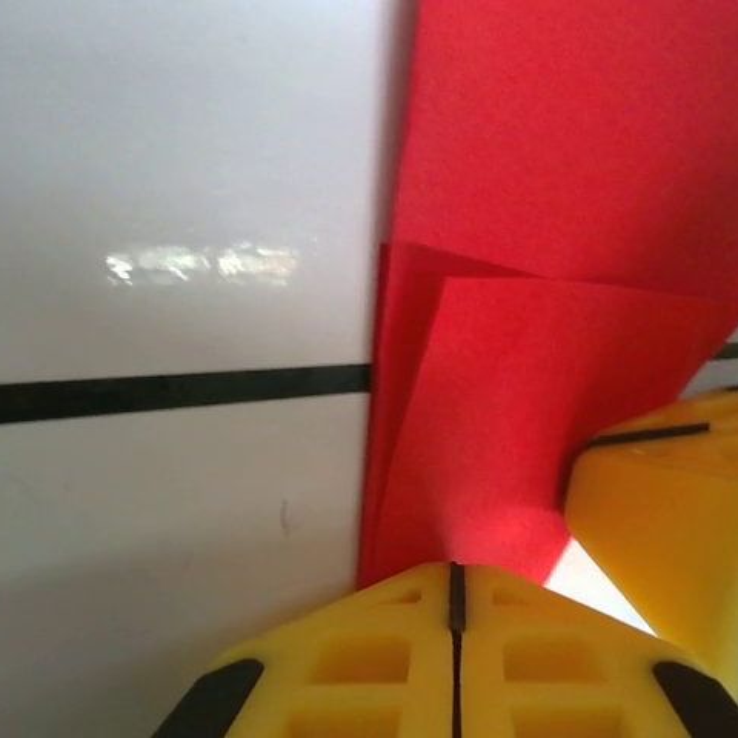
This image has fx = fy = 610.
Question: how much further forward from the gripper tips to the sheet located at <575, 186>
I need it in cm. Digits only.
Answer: 3.2

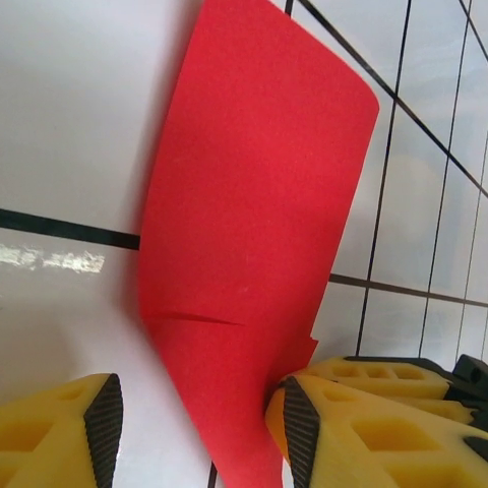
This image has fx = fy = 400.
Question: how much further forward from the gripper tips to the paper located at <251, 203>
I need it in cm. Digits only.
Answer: 5.7

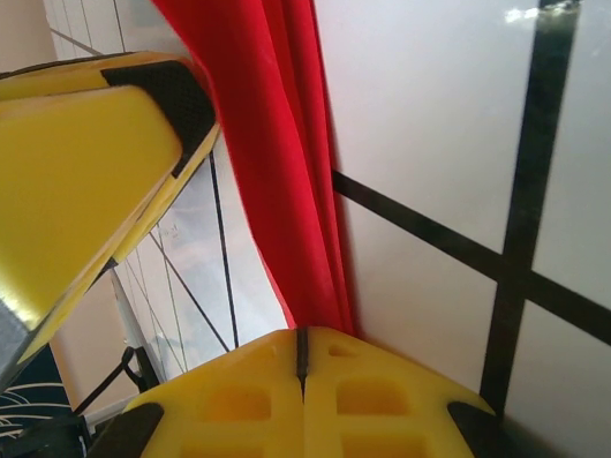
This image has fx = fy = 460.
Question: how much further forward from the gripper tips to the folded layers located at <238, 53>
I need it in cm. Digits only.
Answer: 2.5

